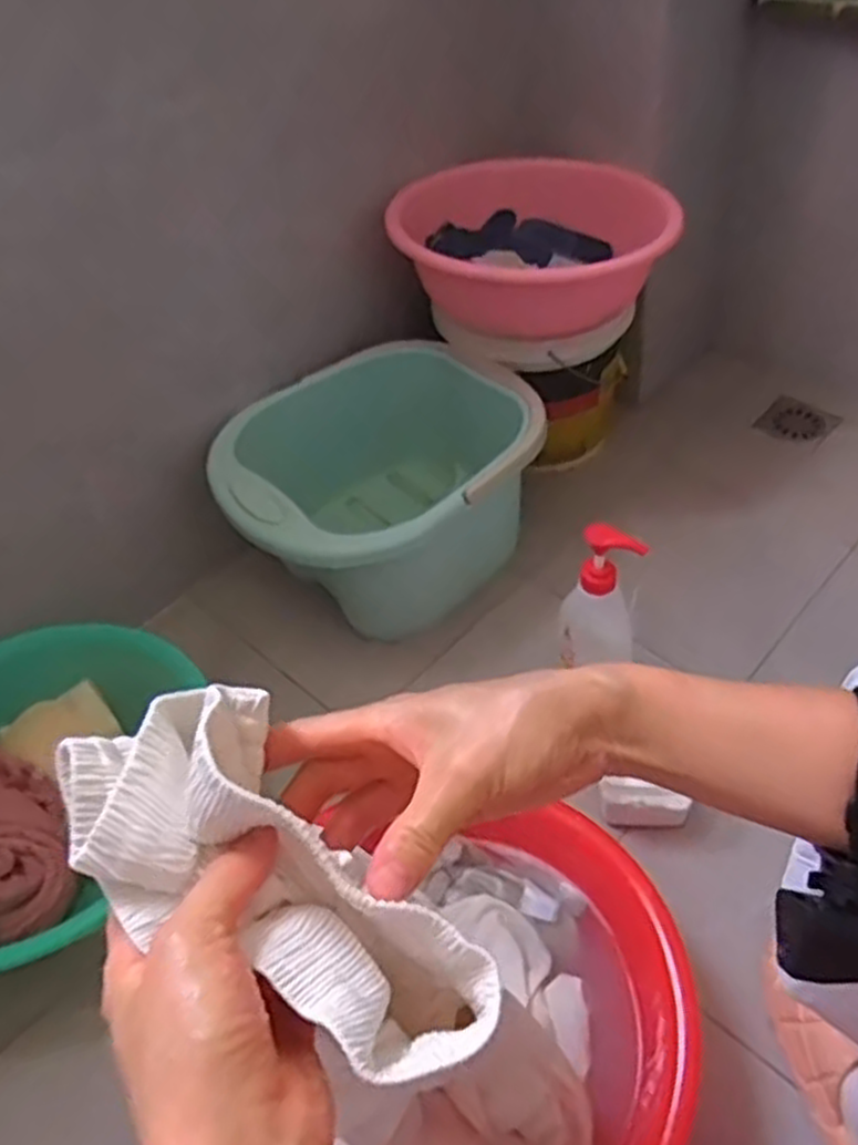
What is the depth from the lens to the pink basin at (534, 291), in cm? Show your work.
Edge pixels: (383, 224), (684, 224)
True size across the view ~ 38.9 cm
Size in the image = 684 - 383 = 301 px
Focal length ~ 850 px
Distance = focal length * true size / size in the image = 850 * 38.9 / 301 = 109.9 cm
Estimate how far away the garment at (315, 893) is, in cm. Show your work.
Edge pixels: (122, 735), (424, 1089)
True size across the view ~ 17.8 cm
Size in the image = sqrt((424 - 122)**2 + (1089 - 735)**2) = 465 px
Distance = focal length * true size / size in the image = 850 * 17.8 / 465 = 32.5 cm
